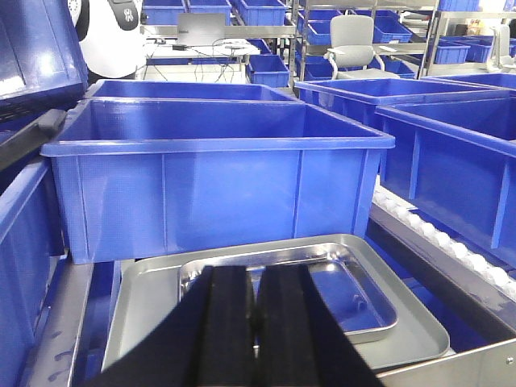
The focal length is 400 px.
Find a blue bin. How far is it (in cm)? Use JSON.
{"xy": [165, 176], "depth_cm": 52.5}
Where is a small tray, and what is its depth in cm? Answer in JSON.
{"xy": [360, 308], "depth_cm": 48.0}
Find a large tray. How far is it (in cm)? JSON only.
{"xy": [147, 297], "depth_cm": 49.5}
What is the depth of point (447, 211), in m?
0.661
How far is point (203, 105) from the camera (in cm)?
82.6
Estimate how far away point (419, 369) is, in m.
0.352
